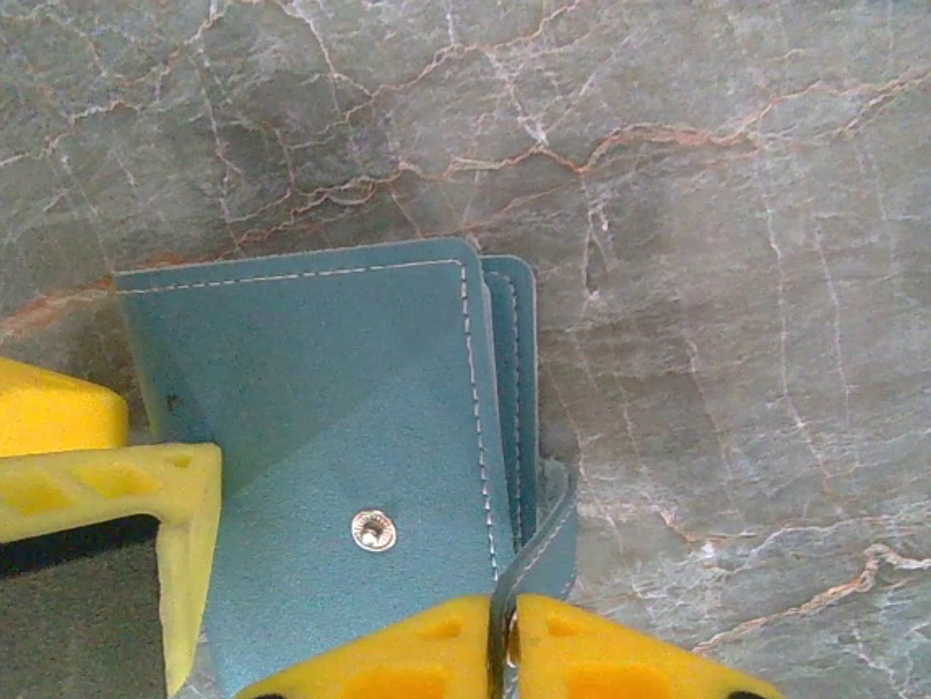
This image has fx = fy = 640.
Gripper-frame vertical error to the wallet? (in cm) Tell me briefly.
A correction of 2.4 centimetres up.
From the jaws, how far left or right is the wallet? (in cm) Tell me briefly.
2.5 centimetres left.
